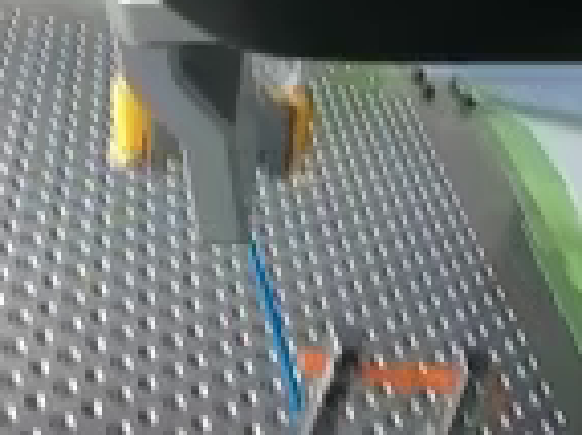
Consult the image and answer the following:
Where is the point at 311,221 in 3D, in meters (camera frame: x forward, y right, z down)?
(0.638, 0.011, 0.002)

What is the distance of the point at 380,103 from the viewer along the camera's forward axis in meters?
0.81

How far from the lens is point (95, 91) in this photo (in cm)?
70.6

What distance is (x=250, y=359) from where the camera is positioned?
1.682 ft

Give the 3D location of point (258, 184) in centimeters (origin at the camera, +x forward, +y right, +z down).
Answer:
(65.3, -1.7, -1.7)

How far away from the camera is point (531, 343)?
0.59m

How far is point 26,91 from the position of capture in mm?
680

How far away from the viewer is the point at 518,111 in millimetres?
887

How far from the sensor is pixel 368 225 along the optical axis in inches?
25.52

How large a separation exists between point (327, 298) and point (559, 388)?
0.372 feet

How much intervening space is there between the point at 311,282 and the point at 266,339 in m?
0.06

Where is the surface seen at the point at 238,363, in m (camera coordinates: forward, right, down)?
(0.508, -0.021, 0.059)

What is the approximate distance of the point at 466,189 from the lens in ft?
2.39

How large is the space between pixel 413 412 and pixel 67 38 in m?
0.37

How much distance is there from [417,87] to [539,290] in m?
0.26

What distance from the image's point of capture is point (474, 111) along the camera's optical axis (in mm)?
854
